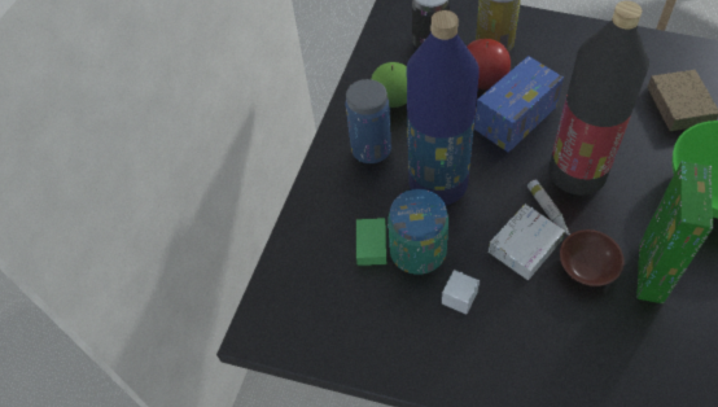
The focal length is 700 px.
- the surface at (587, 3) to the jar at (417, 231) straight line: 173.4 cm
- the surface at (82, 95) to the box at (526, 241) straight line: 58.5 cm
- the surface at (423, 202) to the block at (371, 241) straight line: 10.7 cm
- the bottle at (599, 103) to the surface at (309, 178) straight line: 43.4 cm
- the surface at (673, 74) to the surface at (329, 112) straight line: 55.5 cm
- the block at (371, 241) depth from viewpoint: 96.0 cm
- the box at (526, 241) camera depth: 93.4 cm
- shallower of the surface at (82, 95) and the surface at (329, 112): the surface at (82, 95)
